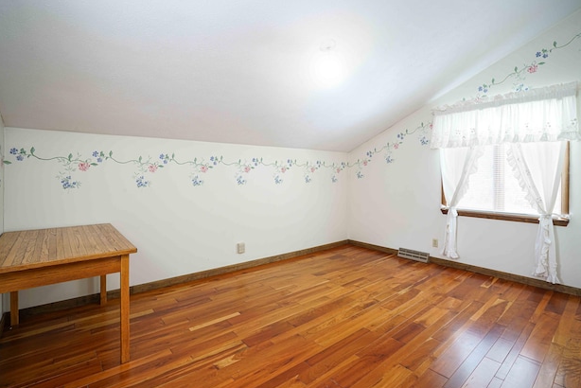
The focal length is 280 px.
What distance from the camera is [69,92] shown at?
196 cm

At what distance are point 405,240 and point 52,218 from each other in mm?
3896

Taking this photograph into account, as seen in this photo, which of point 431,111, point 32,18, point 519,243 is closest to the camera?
point 32,18

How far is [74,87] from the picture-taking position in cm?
194

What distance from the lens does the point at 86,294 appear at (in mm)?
2433

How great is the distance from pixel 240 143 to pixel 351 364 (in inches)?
97.4

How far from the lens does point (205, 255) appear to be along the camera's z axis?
3.08m

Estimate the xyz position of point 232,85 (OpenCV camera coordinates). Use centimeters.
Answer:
(-48, -89, 230)

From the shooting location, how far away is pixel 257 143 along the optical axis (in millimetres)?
3392

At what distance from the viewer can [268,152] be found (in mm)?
3563

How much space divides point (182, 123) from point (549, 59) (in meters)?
3.61

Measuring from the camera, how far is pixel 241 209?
3.35 metres

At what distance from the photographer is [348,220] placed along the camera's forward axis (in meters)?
4.63

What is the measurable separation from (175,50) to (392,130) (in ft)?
10.0

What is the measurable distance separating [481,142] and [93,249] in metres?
3.70

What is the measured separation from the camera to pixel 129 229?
8.62ft

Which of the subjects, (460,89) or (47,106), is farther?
(460,89)

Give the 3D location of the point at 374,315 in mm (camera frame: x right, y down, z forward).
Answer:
(673, 976, 2241)

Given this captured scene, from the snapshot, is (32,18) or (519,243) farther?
(519,243)

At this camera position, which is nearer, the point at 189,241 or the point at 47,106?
the point at 47,106

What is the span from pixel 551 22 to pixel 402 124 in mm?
1672

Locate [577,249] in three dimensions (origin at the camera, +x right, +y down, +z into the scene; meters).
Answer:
(2.68, 0.51, 2.58)

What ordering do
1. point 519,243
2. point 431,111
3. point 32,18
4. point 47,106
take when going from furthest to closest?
point 431,111 → point 519,243 → point 47,106 → point 32,18
